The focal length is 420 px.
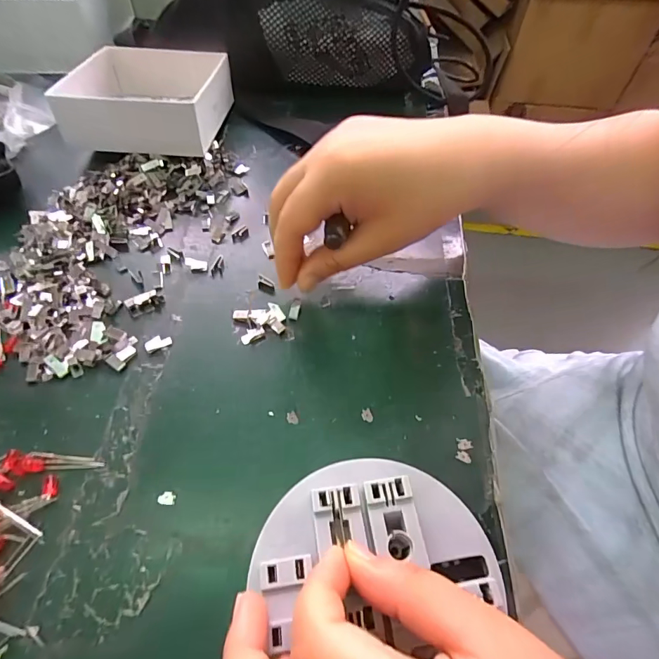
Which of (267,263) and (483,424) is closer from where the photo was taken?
(483,424)

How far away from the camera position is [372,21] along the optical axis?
379mm

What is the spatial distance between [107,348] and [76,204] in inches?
5.07

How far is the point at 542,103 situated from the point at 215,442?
5.364 ft

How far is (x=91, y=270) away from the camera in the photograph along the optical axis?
273mm

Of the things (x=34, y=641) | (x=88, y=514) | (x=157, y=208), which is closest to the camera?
(x=34, y=641)

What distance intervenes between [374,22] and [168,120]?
0.705 feet

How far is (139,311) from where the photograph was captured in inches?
10.21

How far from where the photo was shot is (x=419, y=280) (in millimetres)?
287

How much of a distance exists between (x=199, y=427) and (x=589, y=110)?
1728 mm

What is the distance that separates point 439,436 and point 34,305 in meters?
0.249

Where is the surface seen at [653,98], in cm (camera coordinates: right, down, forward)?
(99.4, -70.9, 127.3)

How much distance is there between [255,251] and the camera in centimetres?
29.5

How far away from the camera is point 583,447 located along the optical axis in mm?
274

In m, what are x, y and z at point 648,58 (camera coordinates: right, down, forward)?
(0.920, -0.782, 1.200)

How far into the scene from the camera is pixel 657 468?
236 millimetres

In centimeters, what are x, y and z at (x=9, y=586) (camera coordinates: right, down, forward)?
(-13.3, 10.7, 17.2)

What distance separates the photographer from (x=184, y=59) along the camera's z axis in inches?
14.84

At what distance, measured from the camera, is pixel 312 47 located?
38.3 cm

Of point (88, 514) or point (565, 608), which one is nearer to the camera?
point (88, 514)

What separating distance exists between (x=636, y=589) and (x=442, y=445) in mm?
130

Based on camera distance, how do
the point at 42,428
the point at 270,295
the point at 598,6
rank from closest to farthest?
the point at 42,428 < the point at 270,295 < the point at 598,6

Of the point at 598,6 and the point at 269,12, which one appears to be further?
the point at 598,6
